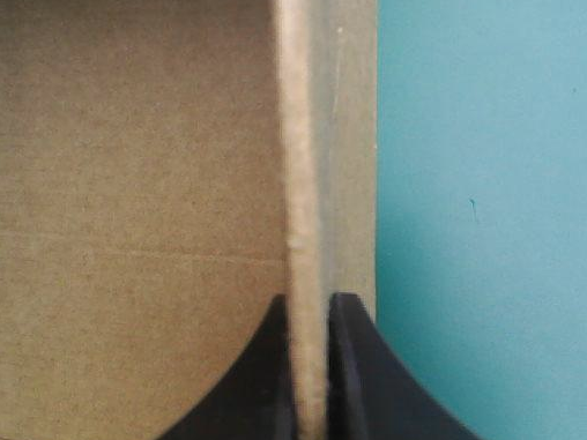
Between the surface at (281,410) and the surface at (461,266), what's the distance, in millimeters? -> 252 millimeters
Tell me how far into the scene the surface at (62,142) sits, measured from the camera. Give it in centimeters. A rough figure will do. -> 18 centimeters
